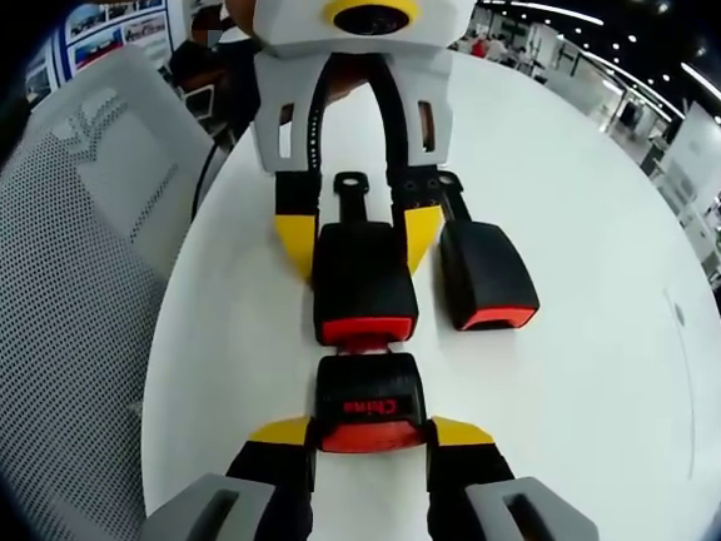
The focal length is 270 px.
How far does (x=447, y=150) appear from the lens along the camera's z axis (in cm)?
13.8

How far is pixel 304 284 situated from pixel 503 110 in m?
0.545

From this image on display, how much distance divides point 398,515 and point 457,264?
6.00 inches

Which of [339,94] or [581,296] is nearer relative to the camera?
[339,94]

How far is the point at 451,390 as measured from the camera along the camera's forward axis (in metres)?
0.137

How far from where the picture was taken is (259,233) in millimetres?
196

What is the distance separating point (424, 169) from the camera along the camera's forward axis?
142 mm

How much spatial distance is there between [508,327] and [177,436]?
226 mm

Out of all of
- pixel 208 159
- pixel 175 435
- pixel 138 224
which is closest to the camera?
pixel 175 435

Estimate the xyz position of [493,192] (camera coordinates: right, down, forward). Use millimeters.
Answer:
(137, -83, 243)

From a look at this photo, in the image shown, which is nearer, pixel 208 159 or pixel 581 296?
pixel 581 296

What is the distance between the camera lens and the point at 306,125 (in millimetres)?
120

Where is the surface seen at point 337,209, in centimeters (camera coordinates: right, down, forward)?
(-1.9, -5.0, 21.2)

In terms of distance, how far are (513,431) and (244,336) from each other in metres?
0.179

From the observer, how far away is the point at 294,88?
0.107 metres

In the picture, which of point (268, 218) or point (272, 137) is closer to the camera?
point (272, 137)

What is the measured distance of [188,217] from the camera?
22.7cm

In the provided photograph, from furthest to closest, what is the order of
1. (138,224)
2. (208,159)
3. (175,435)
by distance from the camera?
(208,159), (138,224), (175,435)

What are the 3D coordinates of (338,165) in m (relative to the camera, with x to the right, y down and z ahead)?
(-0.021, -0.103, 0.247)

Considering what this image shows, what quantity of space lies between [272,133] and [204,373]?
14.3cm

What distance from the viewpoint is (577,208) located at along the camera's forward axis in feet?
0.830

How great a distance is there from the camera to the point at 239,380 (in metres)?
0.135

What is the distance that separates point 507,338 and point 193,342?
20.9cm
